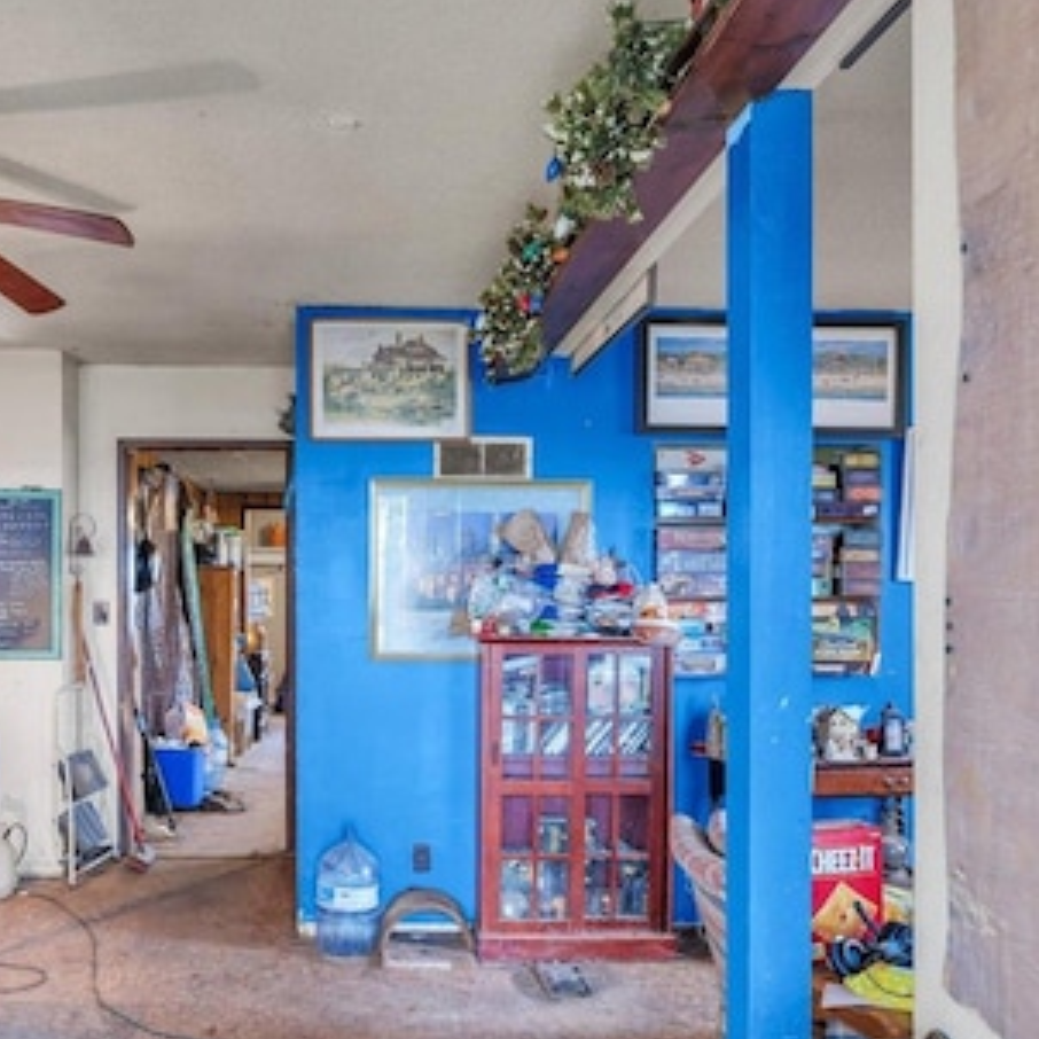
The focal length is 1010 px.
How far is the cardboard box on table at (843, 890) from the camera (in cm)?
278.9
